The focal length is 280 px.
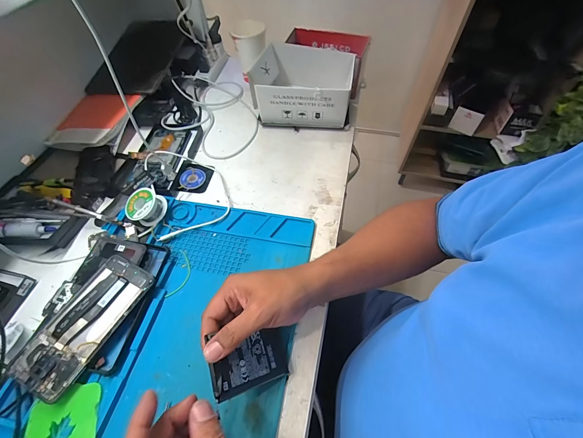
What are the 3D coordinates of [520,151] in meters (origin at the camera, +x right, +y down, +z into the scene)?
(0.798, -0.236, 0.979)

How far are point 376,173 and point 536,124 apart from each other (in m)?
0.695

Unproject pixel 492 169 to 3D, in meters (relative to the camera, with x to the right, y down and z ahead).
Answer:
(0.867, -0.212, 1.214)

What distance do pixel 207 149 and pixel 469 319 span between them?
20.13 inches

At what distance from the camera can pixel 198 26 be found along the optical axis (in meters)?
0.747

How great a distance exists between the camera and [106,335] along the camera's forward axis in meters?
0.343

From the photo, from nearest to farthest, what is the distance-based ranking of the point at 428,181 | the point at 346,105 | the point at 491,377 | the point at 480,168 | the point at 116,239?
the point at 491,377 → the point at 116,239 → the point at 346,105 → the point at 480,168 → the point at 428,181

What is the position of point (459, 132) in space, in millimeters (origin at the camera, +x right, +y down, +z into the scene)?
(670, -346, 1121)

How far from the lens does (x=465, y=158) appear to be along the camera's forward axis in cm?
121.7

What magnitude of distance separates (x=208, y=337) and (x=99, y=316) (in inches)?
6.30

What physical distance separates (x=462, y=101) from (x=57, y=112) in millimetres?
1355

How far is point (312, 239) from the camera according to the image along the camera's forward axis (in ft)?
1.439

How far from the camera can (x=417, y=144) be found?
1.263 meters

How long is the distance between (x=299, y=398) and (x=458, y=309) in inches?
7.97

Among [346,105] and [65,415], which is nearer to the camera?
[65,415]

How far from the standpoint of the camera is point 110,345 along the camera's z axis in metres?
0.346

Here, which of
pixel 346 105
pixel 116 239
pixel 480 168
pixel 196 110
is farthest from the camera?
pixel 480 168

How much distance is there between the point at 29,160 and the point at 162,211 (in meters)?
0.334

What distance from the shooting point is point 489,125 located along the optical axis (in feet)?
3.593

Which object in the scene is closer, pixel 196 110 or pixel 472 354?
pixel 472 354

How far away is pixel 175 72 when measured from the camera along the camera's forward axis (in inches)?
27.74

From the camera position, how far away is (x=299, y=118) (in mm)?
579

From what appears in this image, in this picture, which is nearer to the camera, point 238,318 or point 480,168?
point 238,318
